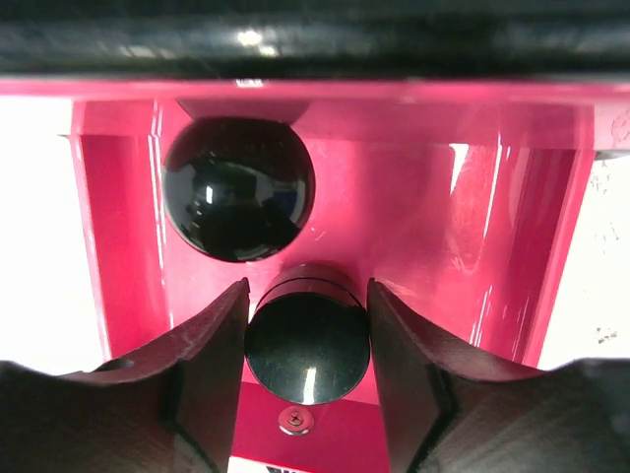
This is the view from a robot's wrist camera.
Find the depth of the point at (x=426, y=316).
16.7cm
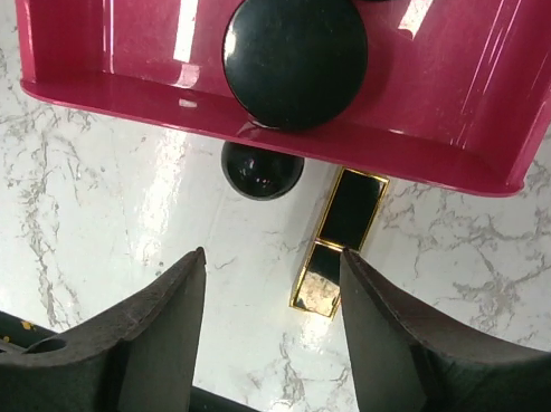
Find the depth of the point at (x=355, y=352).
11.9cm
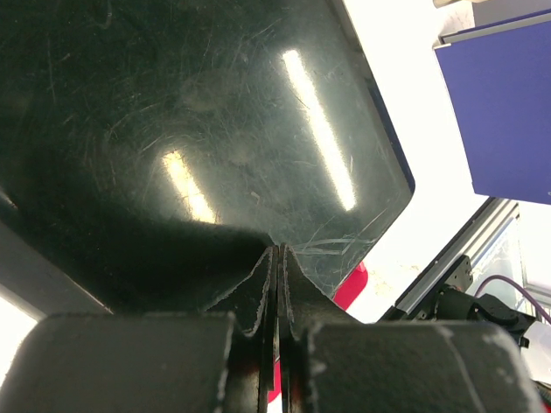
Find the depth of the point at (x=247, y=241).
15.2cm
